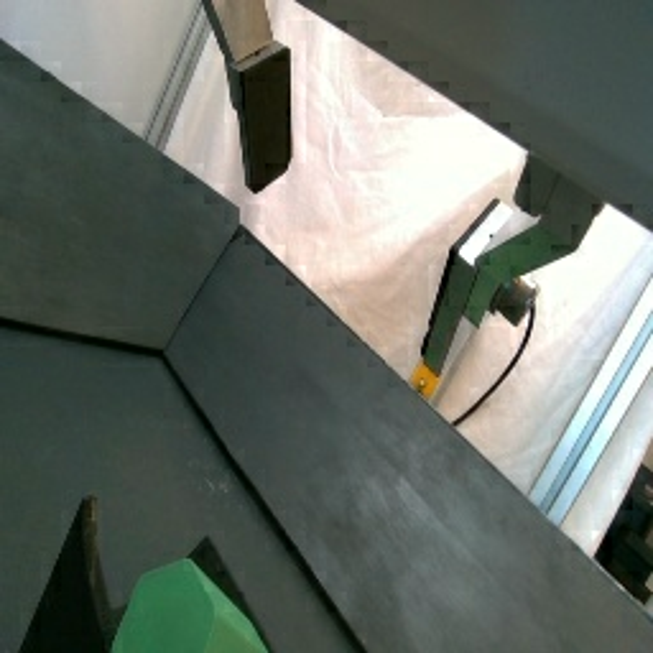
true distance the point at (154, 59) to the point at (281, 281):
604 millimetres
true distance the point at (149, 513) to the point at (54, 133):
316 millimetres
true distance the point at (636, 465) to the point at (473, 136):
375 millimetres
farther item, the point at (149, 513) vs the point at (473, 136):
the point at (473, 136)
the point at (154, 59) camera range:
892 millimetres
